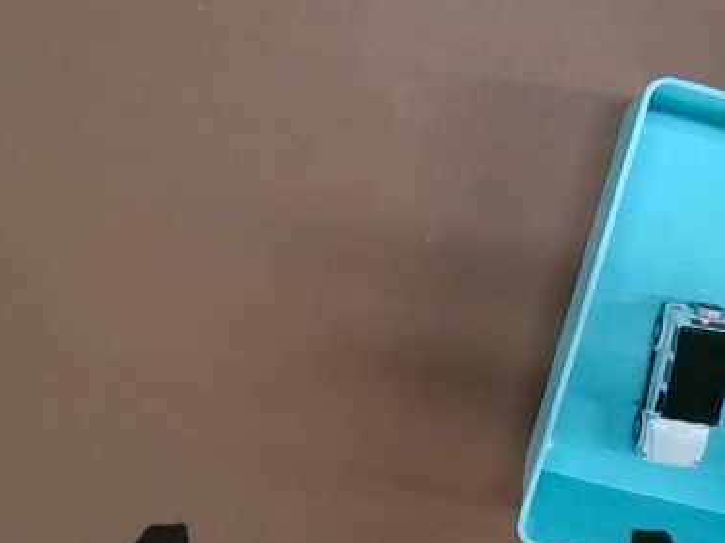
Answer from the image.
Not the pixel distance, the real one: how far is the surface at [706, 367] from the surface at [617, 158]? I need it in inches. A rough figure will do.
About 6 in.
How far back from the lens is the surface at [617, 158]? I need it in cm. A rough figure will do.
About 49 cm.
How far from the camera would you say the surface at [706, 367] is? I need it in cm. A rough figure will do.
About 50 cm.
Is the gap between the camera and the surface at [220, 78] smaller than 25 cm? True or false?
False.
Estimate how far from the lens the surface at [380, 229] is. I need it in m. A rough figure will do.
About 0.58 m.
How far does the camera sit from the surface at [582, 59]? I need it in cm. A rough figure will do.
About 52 cm.
